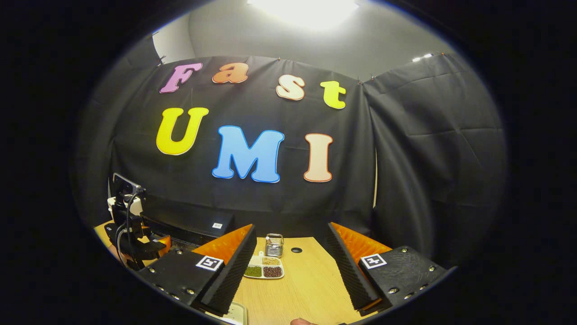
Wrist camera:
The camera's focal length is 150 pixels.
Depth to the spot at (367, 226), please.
0.755 m

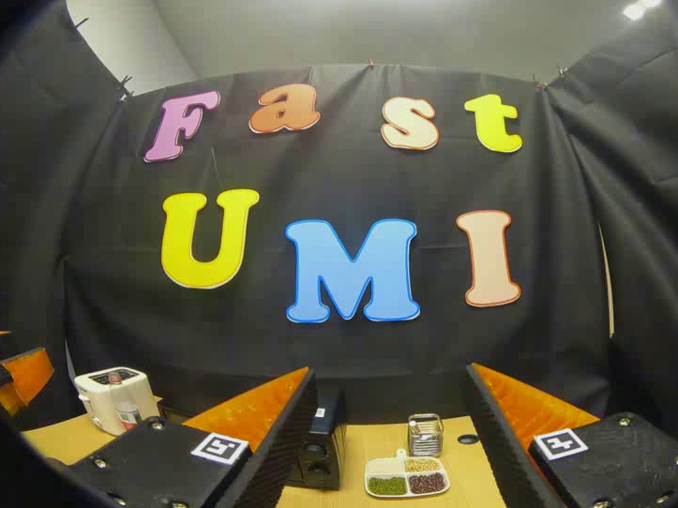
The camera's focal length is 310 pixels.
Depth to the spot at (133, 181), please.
0.869 m

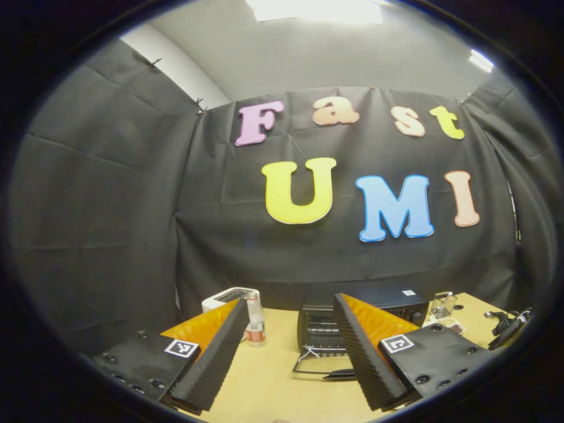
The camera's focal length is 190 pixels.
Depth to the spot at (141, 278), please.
0.639 m

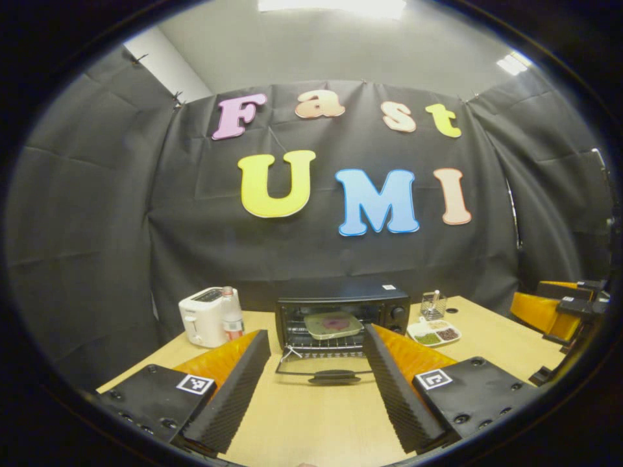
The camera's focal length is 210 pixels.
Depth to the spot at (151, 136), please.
0.789 m

